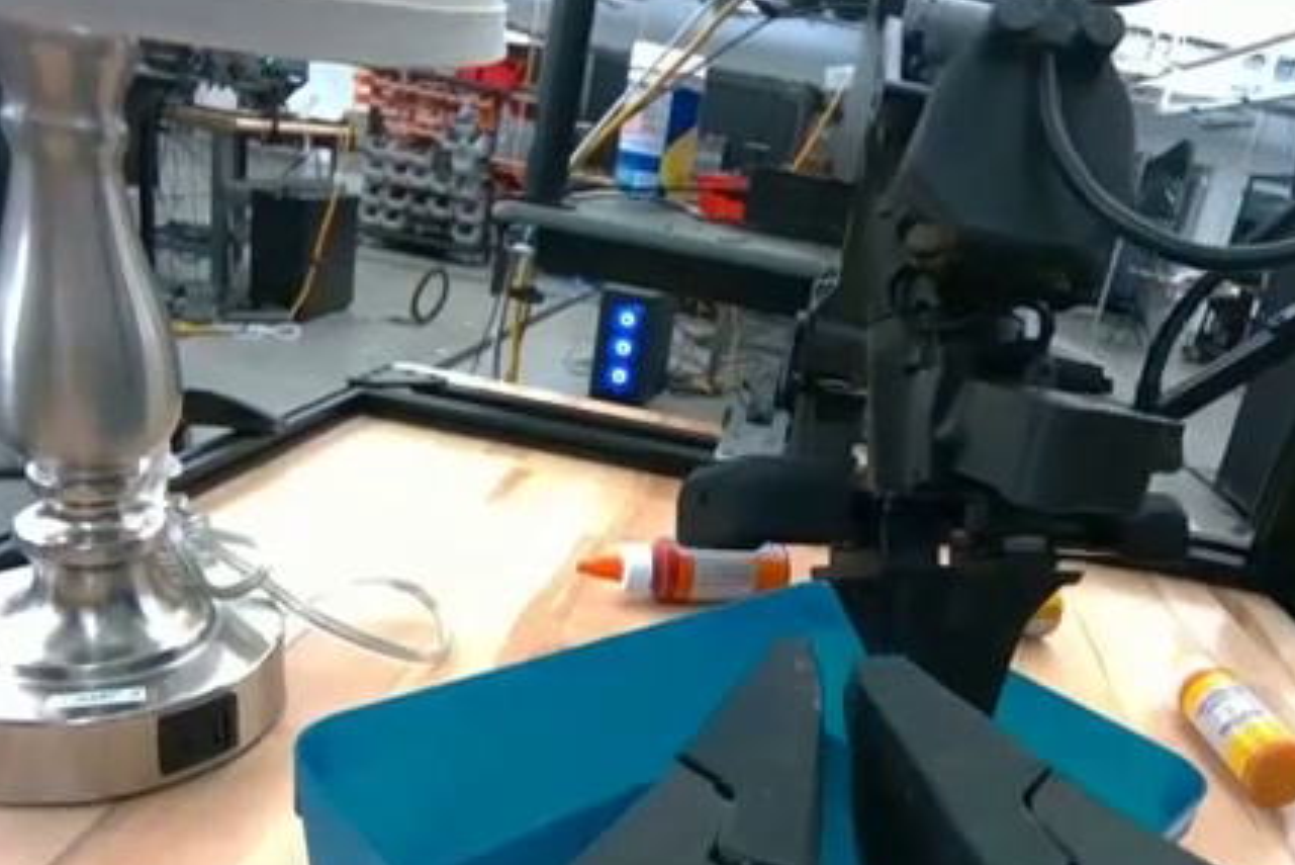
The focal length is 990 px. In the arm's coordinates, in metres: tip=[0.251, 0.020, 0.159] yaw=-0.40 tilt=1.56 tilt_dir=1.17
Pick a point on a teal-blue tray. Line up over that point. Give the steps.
Teal-blue tray: pixel (504, 754)
Spot straight below the gripper: below the image
Gap right in the image ≈ -0.070 m
Gap up in the image ≈ 0.194 m
Image right, in the arm's axes = (cos(yaw), sin(yaw)) = (cos(-0.40), sin(-0.40)) = (0.921, -0.389)
Image up, in the arm's axes = (-sin(yaw), cos(yaw)) = (0.389, 0.921)
Move = gap right · image right + gap up · image up = -0.070 · (0.921, -0.389) + 0.194 · (0.389, 0.921) = (0.011, 0.206) m
Target = tip + move = (0.251, 0.020) + (0.011, 0.206) = (0.262, 0.226) m
Length of the move = √(0.011² + 0.206²) = 0.206 m
Already lined up (within 0.02 m)? 0.206 ≥ 0.02, so no
